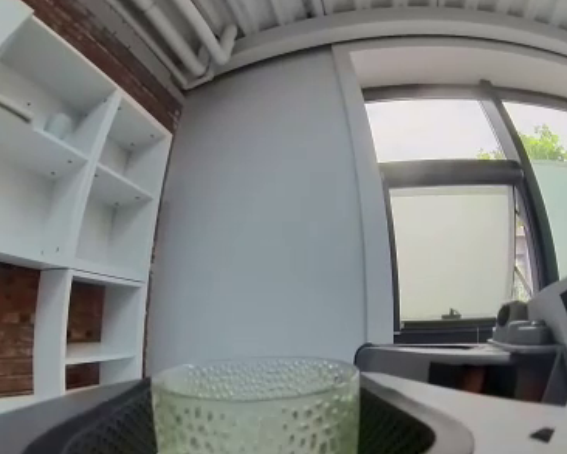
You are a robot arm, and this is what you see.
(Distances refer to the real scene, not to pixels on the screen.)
A straight line from point (428, 127) to point (134, 199) would be 164.9 cm long.
Comparing point (312, 437) with point (206, 222), the nearer to the camera is point (312, 437).
Point (436, 273) has a depth from the camera of 114.5 cm.
The direct distance between point (312, 437) and point (96, 406) works out to 8.3 cm.
